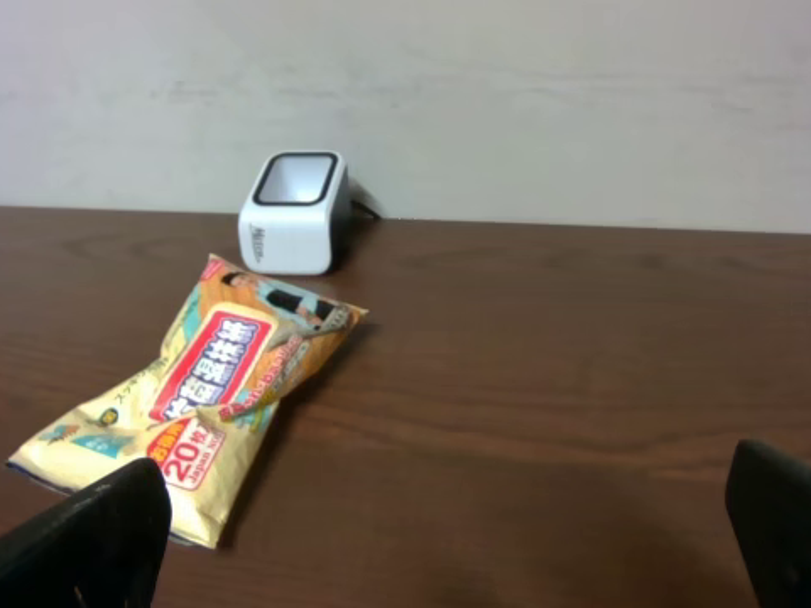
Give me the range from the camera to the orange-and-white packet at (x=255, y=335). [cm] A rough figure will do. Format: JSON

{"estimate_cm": 34}

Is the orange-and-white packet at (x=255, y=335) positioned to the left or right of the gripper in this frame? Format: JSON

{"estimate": "left"}

